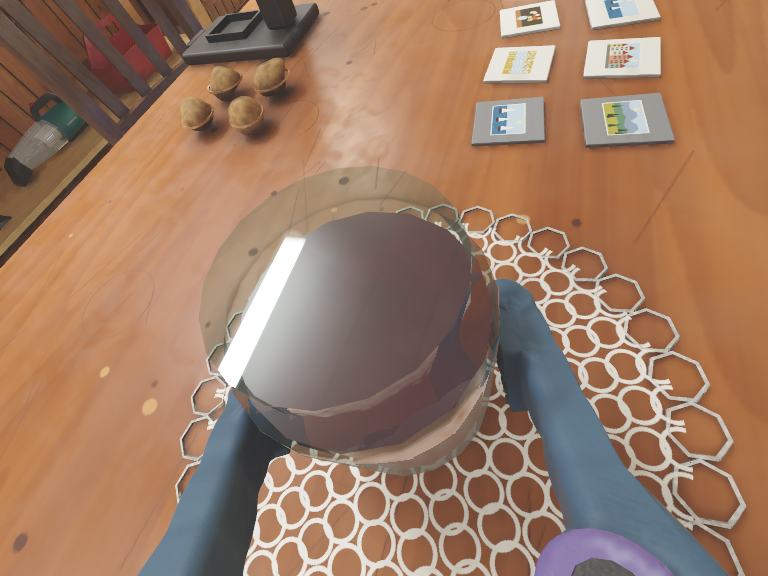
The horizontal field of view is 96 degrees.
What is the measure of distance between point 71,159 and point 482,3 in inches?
64.48

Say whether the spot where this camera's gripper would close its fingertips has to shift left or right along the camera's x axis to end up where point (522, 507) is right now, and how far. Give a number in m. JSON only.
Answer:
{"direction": "right", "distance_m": 0.055}

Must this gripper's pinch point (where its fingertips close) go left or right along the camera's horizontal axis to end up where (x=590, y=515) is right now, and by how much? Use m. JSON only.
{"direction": "right", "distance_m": 0.031}

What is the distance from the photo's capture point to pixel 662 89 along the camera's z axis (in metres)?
0.244

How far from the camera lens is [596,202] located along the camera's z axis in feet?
0.684

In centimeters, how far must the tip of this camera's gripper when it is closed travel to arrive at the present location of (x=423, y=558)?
9.1

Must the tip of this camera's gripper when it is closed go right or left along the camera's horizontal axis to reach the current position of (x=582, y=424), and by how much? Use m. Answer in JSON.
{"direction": "right", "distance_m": 0.038}

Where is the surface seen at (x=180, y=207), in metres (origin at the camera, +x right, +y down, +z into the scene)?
(-0.175, -0.069, 0.297)

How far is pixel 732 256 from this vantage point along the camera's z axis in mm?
175

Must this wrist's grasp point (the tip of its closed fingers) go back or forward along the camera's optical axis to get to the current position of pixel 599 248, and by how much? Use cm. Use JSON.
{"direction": "forward", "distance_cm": 5.9}

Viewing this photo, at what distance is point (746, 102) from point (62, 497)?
18.56 inches

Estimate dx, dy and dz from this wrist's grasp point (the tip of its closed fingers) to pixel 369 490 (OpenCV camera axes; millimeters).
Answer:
(-8, 72, 23)

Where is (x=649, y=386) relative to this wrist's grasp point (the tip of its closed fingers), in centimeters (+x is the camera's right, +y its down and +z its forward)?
(11.7, 2.4, 2.0)

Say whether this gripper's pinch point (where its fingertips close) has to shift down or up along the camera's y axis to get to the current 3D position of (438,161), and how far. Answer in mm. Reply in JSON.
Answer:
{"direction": "up", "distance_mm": 114}

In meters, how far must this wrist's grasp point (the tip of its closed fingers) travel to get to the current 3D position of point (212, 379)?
0.128

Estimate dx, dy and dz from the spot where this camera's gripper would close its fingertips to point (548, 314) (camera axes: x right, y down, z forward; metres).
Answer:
(0.084, -0.007, 0.046)

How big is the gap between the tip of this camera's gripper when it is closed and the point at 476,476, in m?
0.074

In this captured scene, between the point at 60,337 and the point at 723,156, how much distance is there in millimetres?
453

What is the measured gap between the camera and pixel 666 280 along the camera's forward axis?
0.176 metres

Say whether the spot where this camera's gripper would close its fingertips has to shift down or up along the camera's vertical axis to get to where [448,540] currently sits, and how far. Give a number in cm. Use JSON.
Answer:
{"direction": "down", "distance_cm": 8.3}
